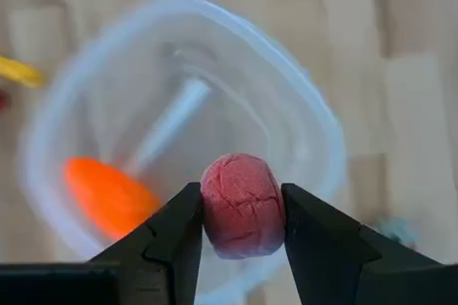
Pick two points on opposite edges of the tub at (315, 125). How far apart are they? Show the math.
Physical span ≈ 21.8 cm
Edge pixels: (23, 152), (310, 82)
Apparent span = √((310 − 23)² + (152 − 82)²) = 295 px
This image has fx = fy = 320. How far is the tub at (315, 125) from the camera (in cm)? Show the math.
Depth = focal length × physical span / apparent span = 320 × 21.8 / 295 = 23.6 cm
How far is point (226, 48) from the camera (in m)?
0.236
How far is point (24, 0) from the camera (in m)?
0.230
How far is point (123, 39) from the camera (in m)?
0.234
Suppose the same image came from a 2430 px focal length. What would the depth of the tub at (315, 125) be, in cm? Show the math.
Depth = focal length × physical span / apparent span = 2430 × 21.8 / 295 = 179.6 cm
